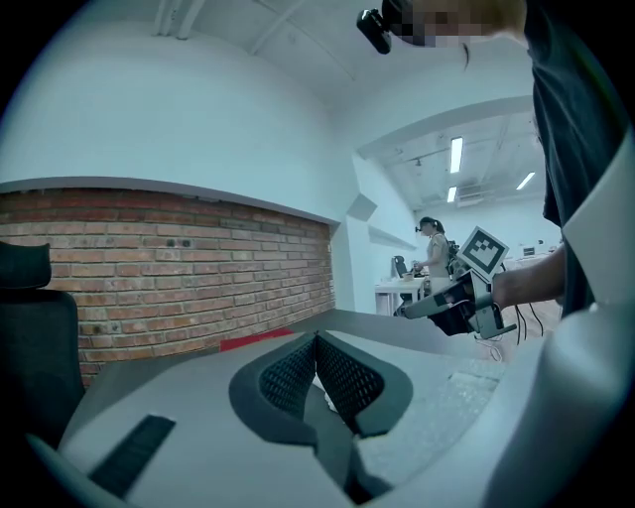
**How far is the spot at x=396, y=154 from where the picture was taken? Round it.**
238 cm or so.

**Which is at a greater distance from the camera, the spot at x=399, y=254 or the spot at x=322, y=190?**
The spot at x=399, y=254 is deeper.

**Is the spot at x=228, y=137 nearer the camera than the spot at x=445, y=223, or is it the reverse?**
I'd say the spot at x=228, y=137.

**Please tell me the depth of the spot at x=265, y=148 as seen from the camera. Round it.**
Around 78 cm.

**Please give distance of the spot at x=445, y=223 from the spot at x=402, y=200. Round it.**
Approximately 197 cm.

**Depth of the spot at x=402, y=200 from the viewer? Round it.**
I'd say 367 cm.

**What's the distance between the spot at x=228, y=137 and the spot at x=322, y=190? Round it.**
Approximately 75 cm.

